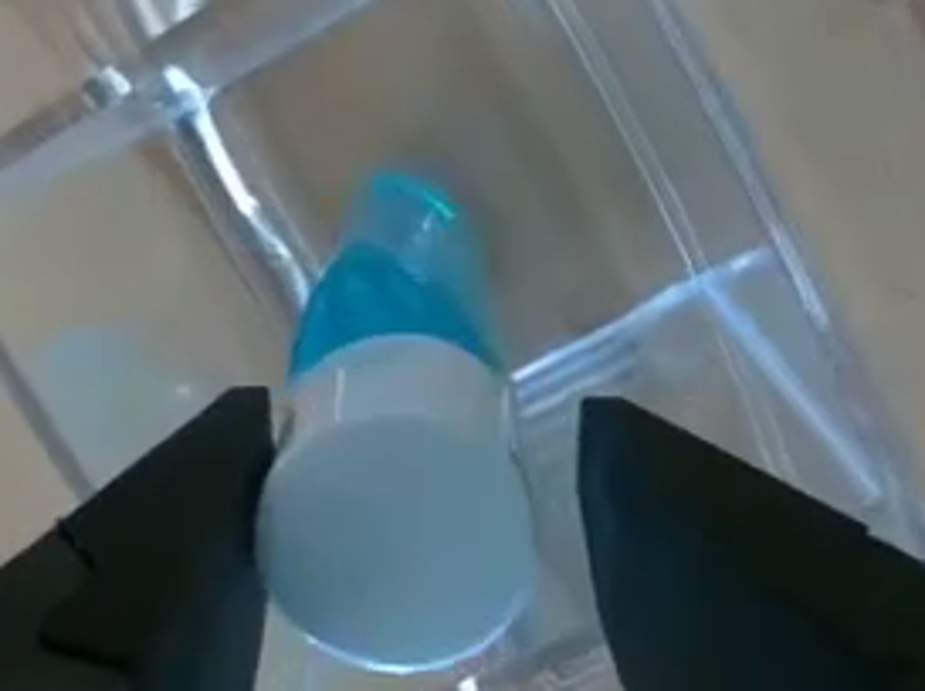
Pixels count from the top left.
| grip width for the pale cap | 0.02 m. |
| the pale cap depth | 0.09 m. |
